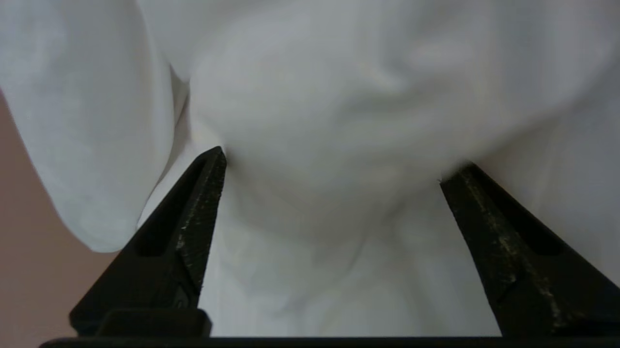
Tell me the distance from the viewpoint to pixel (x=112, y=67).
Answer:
21.7 cm
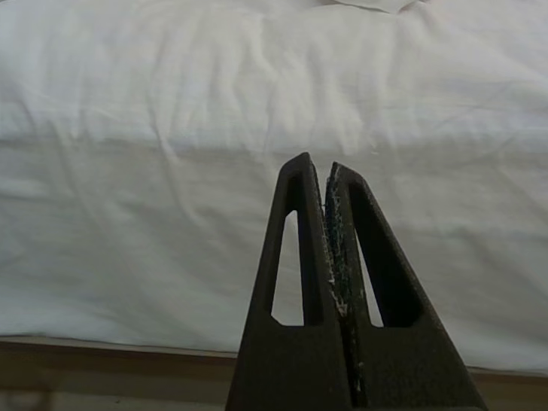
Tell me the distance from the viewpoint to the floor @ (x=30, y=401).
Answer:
73.0 cm
